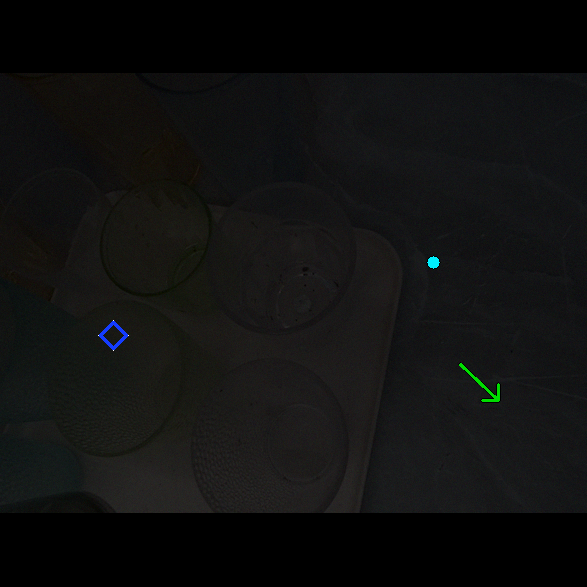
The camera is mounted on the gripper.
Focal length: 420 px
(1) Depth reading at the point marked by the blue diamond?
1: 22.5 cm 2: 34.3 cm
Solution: 1
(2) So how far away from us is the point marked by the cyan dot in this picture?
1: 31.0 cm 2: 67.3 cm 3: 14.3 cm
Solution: 1
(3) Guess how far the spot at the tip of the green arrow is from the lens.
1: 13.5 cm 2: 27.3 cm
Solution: 2
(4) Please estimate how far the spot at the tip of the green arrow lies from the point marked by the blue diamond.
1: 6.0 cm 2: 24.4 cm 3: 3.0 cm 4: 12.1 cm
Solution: 2
